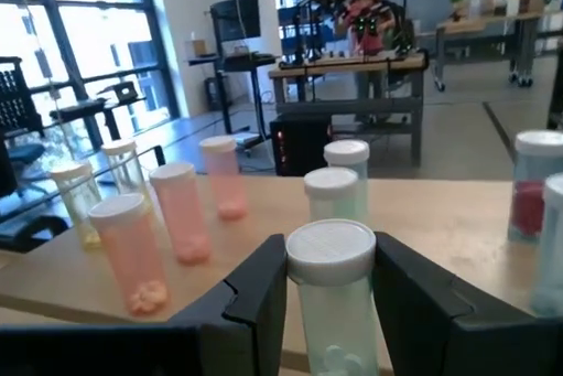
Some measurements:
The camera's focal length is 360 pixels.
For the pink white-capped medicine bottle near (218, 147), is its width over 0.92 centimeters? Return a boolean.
True
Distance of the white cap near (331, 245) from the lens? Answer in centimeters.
9.7 centimeters
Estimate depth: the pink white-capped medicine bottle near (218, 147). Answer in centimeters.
25.5 centimeters
